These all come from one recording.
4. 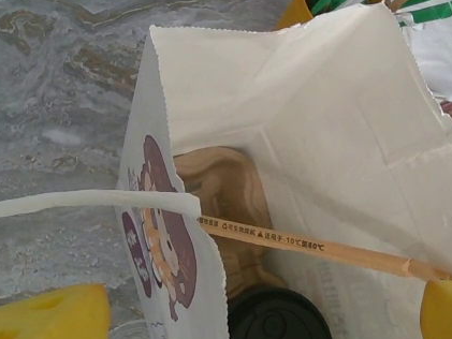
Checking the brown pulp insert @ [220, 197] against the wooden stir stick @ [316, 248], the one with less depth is the wooden stir stick.
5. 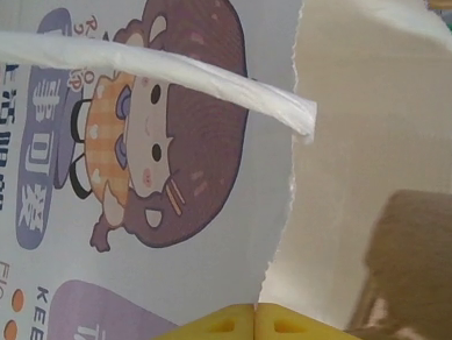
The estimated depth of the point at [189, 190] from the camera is 4.4 in.
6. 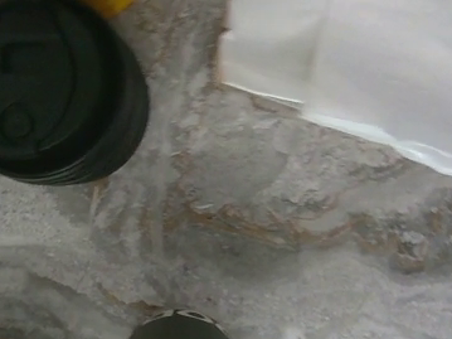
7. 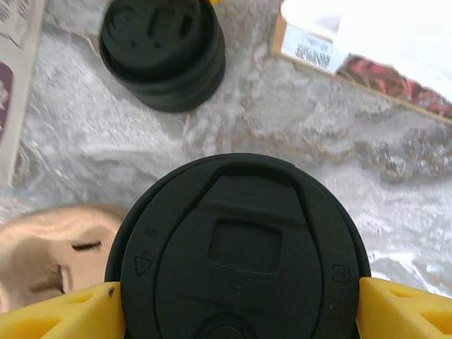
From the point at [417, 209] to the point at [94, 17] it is 13.1 in.
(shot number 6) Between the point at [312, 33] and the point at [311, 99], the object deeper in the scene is the point at [312, 33].
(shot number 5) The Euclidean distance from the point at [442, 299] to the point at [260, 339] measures 1.9 in.
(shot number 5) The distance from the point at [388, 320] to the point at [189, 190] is 2.2 in.
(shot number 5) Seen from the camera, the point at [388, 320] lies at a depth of 4.2 in.
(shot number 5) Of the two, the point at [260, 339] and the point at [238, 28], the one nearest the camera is the point at [260, 339].
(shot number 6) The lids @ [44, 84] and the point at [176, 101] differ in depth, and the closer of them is the lids @ [44, 84].
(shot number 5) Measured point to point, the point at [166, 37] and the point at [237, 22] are 0.9 in apart.
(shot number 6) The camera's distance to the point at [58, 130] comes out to 8.1 in.
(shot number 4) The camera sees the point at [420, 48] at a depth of 20.2 in.
